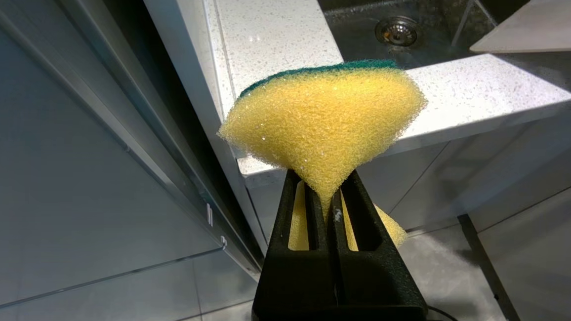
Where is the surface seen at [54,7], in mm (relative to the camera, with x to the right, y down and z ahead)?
(-102, -68, 145)

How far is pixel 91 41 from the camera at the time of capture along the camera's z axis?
0.550ft

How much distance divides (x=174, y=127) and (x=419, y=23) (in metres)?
0.698

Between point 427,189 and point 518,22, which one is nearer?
point 518,22

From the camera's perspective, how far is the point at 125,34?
19.9 centimetres

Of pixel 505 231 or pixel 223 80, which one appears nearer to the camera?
pixel 223 80

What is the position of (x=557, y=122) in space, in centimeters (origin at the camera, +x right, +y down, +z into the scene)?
(44.0, -6.1, 50.3)

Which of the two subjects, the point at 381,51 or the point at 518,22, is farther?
the point at 381,51

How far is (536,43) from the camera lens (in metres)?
0.381

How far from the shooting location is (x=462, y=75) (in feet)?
1.322

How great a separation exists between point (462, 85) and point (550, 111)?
4.69 inches

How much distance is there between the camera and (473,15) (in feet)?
2.494

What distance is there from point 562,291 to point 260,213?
79.5cm

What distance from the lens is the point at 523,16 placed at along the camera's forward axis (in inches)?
17.68

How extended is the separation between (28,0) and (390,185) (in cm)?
55.7

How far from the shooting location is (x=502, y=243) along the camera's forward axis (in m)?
0.924

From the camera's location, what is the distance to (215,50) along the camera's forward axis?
1.250 feet
